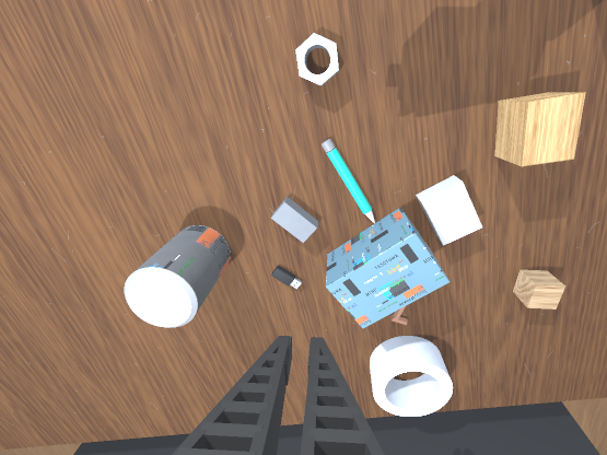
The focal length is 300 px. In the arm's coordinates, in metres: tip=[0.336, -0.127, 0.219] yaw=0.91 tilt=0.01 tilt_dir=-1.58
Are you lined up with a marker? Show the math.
Marker: pixel (348, 178)
Going straight down, the gripper lands at: (324, 184)
Offset right in the picture ~ 0.028 m
Offset up in the picture ~ 0.011 m
Picture right, in the arm's axes = (cos(yaw), sin(yaw)) = (cos(0.91), sin(0.91)) = (0.614, 0.790)
Picture up, in the arm's axes = (-sin(yaw), cos(yaw)) = (-0.790, 0.614)
Move = offset right * picture right + offset up * picture up = 0.028 * (0.614, 0.790) + 0.011 * (-0.790, 0.614) = (0.009, 0.029) m
Goal = tip + move = (0.336, -0.127) + (0.009, 0.029) = (0.345, -0.098) m
Distance to move = sqrt(0.009**2 + 0.029**2) = 0.030 m
Lined up (within 0.02 m)? 0.030 >= 0.02, so no
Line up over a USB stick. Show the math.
USB stick: pixel (286, 277)
Going straight down, the gripper lands at: (324, 184)
Offset right in the picture ~ -0.047 m
Offset up in the picture ~ -0.124 m
Picture right, in the arm's axes = (cos(yaw), sin(yaw)) = (cos(0.91), sin(0.91)) = (0.614, 0.790)
Picture up, in the arm's axes = (-sin(yaw), cos(yaw)) = (-0.790, 0.614)
Move = offset right * picture right + offset up * picture up = -0.047 * (0.614, 0.790) + (-0.124) * (-0.790, 0.614) = (0.069, -0.113) m
Goal = tip + move = (0.336, -0.127) + (0.069, -0.113) = (0.405, -0.240) m
Distance to move = sqrt(0.069**2 + (-0.113)**2) = 0.132 m
Lined up before the move (within 0.02 m)? 0.132 >= 0.02, so no
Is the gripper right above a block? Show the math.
Block: pixel (295, 220)
Going straight down, the gripper lands at: (324, 184)
Offset right in the picture ~ -0.032 m
Offset up in the picture ~ -0.037 m
Picture right, in the arm's axes = (cos(yaw), sin(yaw)) = (cos(0.91), sin(0.91)) = (0.614, 0.790)
Picture up, in the arm's axes = (-sin(yaw), cos(yaw)) = (-0.790, 0.614)
Move = offset right * picture right + offset up * picture up = -0.032 * (0.614, 0.790) + (-0.037) * (-0.790, 0.614) = (0.010, -0.048) m
Goal = tip + move = (0.336, -0.127) + (0.010, -0.048) = (0.346, -0.175) m
Distance to move = sqrt(0.010**2 + (-0.048)**2) = 0.049 m
Lined up (within 0.02 m)? 0.049 >= 0.02, so no
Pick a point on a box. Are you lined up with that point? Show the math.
Box: pixel (383, 269)
Going straight down, the gripper lands at: (324, 184)
Offset right in the picture ~ 0.066 m
Offset up in the picture ~ -0.067 m
Picture right, in the arm's axes = (cos(yaw), sin(yaw)) = (cos(0.91), sin(0.91)) = (0.614, 0.790)
Picture up, in the arm's axes = (-sin(yaw), cos(yaw)) = (-0.790, 0.614)
Move = offset right * picture right + offset up * picture up = 0.066 * (0.614, 0.790) + (-0.067) * (-0.790, 0.614) = (0.093, 0.011) m
Goal = tip + move = (0.336, -0.127) + (0.093, 0.011) = (0.429, -0.116) m
Distance to move = sqrt(0.093**2 + 0.011**2) = 0.094 m
Lined up (within 0.02 m)? 0.094 >= 0.02, so no
